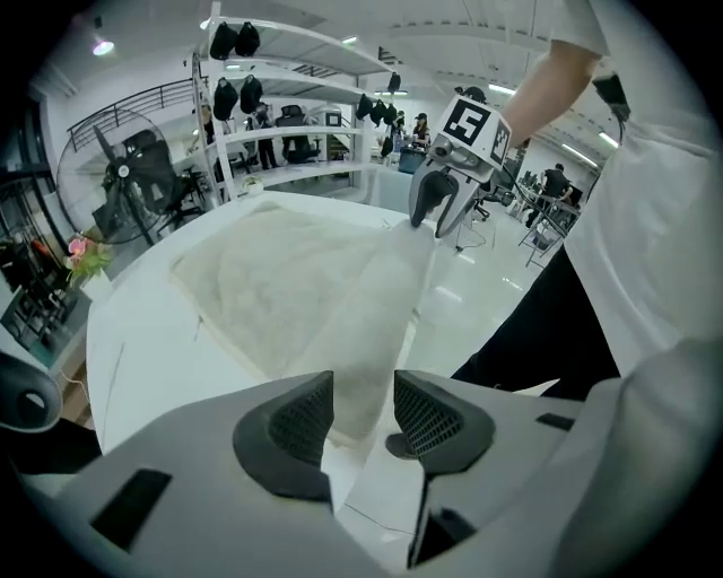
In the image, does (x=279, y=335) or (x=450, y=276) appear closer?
(x=279, y=335)

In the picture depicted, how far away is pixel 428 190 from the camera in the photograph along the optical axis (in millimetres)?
246

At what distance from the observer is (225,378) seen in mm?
131

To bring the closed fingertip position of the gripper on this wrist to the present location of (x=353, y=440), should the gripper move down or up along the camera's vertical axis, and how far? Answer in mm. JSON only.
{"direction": "down", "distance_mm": 65}

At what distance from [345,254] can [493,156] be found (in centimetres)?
25.6

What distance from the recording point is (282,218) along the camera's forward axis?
377 millimetres

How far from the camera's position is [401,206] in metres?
1.524

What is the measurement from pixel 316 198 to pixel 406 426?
0.567m

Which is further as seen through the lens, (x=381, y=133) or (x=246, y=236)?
(x=381, y=133)

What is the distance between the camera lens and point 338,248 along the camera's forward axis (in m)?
0.287

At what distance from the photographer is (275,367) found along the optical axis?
0.477 ft

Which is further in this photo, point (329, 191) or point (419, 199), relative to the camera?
point (329, 191)

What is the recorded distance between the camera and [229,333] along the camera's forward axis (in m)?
0.166

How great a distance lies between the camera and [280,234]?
0.323 m

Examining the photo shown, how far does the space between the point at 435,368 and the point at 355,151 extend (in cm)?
287.4

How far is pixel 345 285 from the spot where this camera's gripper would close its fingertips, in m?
0.132

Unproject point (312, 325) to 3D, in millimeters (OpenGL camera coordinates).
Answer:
(-54, -41, -181)

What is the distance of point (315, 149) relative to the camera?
7.123ft

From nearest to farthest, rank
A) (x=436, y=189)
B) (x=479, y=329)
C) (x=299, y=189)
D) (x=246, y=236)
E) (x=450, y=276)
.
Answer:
(x=436, y=189) → (x=246, y=236) → (x=479, y=329) → (x=450, y=276) → (x=299, y=189)

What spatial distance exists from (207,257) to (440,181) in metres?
0.442

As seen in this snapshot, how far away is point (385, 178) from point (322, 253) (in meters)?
1.532

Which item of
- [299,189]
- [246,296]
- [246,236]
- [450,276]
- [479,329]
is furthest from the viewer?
[299,189]

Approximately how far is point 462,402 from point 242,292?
0.264 metres

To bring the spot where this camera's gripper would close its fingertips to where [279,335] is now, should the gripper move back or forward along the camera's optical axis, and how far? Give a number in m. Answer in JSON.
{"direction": "forward", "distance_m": 0.060}

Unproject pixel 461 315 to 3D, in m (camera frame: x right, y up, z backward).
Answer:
(0.738, -0.204, -1.156)

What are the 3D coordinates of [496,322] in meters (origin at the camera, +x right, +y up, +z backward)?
(1.044, -0.267, -1.114)

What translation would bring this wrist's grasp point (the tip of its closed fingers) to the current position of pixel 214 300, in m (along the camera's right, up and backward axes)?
(-0.217, 0.035, -0.087)
